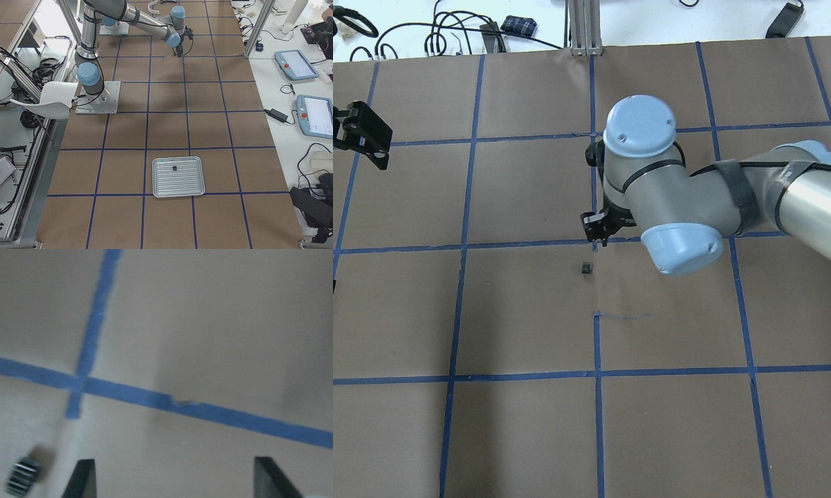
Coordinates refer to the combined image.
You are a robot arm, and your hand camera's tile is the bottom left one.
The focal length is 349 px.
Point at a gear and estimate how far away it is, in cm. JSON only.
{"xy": [24, 475], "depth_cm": 20.8}
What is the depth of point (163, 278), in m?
0.200
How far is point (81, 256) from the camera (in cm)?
20.0
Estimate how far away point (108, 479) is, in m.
0.212
